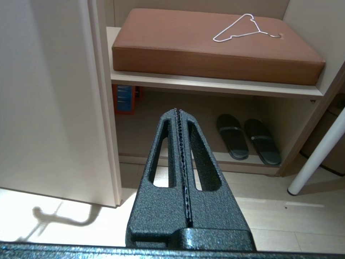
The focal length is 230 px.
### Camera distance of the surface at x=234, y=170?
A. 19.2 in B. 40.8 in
B

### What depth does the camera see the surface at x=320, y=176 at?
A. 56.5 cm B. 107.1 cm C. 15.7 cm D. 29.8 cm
B

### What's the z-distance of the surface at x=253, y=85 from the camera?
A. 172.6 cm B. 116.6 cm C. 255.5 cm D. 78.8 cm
D

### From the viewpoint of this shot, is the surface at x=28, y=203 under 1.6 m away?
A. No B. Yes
B

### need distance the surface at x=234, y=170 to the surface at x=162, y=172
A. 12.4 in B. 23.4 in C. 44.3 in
A

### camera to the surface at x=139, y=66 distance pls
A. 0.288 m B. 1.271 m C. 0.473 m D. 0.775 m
D

